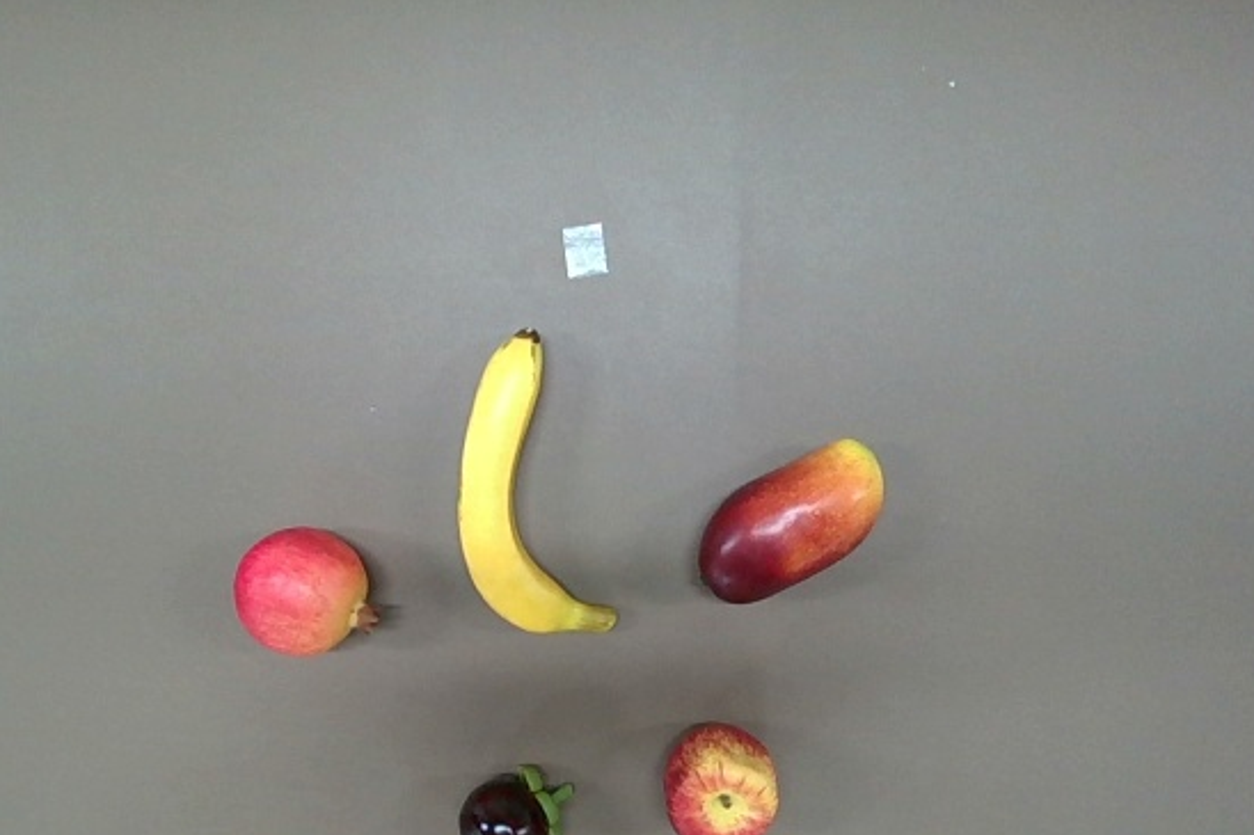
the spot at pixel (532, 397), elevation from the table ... 0.020 metres
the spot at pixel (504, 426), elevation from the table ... 0.026 metres
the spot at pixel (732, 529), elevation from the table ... 0.050 metres
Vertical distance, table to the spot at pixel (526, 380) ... 0.023 metres
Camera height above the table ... 0.553 metres
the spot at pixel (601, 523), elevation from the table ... 0.000 metres
